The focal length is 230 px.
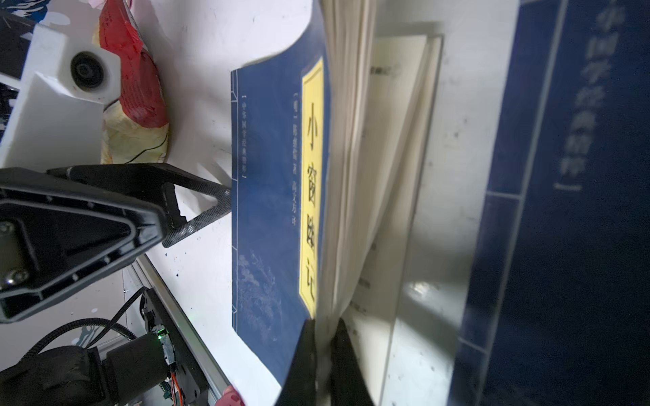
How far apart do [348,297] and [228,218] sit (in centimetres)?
12.8

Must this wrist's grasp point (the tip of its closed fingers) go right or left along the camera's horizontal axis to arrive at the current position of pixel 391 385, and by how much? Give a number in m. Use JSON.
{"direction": "right", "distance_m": 0.034}

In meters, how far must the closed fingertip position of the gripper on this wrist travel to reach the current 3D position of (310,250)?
0.035

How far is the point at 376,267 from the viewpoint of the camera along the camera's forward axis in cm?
10.8

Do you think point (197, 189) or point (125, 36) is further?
point (125, 36)

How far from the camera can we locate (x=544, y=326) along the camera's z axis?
0.214 feet

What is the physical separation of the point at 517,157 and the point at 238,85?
15.5 centimetres

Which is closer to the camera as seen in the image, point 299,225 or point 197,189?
point 299,225

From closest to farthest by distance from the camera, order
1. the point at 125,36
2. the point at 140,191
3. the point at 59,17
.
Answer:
the point at 140,191 → the point at 125,36 → the point at 59,17

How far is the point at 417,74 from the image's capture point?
8.5 centimetres

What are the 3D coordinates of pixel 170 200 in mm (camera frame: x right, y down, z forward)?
(-127, 0, 188)

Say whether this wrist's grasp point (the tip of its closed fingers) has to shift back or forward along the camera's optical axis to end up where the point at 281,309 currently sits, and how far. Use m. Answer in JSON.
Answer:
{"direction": "forward", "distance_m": 0.052}

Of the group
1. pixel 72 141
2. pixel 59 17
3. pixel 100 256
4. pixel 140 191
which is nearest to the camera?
pixel 100 256

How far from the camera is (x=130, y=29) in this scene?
0.228 meters

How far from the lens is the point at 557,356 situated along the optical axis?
6.4 centimetres

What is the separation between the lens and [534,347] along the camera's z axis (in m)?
0.067

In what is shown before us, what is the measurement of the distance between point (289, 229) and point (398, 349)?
0.253ft

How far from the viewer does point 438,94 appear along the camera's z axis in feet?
0.267

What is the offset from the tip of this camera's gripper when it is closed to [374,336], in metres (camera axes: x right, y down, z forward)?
(0.026, 0.013, 0.019)

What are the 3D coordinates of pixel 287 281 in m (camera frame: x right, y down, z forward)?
(-0.022, 0.046, 0.137)

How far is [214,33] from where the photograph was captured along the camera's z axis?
16.8 cm

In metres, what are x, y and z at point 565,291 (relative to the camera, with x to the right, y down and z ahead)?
(0.066, 0.023, 0.062)

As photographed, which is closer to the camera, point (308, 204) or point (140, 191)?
point (308, 204)

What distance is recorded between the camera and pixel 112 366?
265mm

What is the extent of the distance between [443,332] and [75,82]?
23.2 cm

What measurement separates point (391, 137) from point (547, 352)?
3.13 inches

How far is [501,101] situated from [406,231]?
0.053 metres
